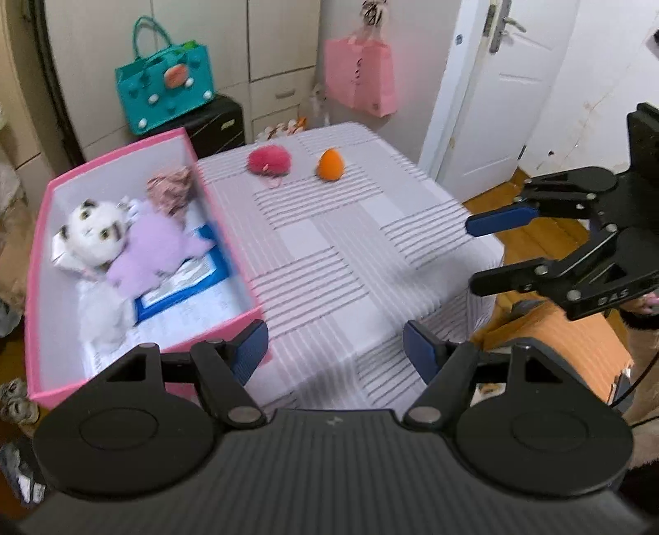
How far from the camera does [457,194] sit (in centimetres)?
137.1

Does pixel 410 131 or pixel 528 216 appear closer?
pixel 528 216

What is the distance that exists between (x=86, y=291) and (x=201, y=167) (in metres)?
0.27

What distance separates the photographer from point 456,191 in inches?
52.23

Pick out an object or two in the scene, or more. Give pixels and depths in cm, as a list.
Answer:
- orange egg-shaped sponge (330,165): 43.7 cm
- pink bag (361,76): 97.4 cm
- white plush cat (93,231): 23.7 cm
- striped table (330,255): 36.9 cm
- teal bag (165,82): 67.8 cm
- pink box (199,291): 31.3 cm

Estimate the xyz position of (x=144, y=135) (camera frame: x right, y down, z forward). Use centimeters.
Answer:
(-57.5, -36.5, 76.3)

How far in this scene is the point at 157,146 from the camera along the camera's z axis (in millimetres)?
329

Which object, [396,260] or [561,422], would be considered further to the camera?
[396,260]

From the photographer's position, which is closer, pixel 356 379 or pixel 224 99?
pixel 356 379

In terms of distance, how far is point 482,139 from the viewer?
112.4 cm

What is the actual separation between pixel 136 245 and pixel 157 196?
0.07 m

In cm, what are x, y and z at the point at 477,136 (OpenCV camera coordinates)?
(59.6, -48.0, 109.0)

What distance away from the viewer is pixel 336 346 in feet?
0.97

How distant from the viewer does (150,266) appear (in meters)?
0.28

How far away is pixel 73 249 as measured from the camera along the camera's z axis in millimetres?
238

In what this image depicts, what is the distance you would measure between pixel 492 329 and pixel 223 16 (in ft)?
4.91

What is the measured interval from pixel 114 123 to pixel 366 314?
1.03m

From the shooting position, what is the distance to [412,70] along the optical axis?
2.827ft
